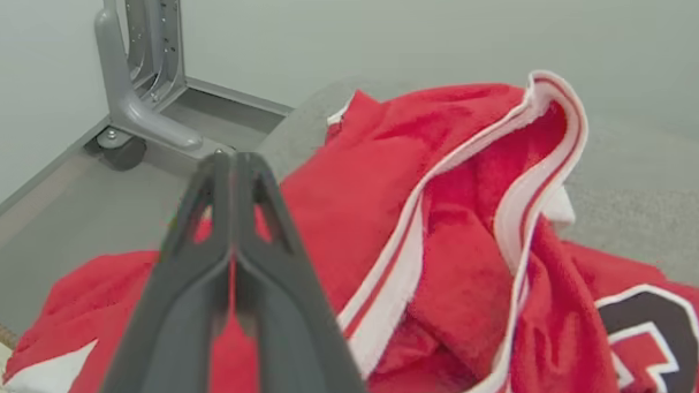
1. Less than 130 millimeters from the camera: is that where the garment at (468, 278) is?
No.
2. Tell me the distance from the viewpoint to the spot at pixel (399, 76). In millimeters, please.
Its depth is about 790 millimeters.
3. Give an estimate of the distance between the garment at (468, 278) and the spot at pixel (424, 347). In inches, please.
Approximately 1.2 inches.
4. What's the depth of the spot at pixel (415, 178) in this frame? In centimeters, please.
I'd say 23.6 centimeters.
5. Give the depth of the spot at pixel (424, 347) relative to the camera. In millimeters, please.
Somewhere near 207 millimeters.
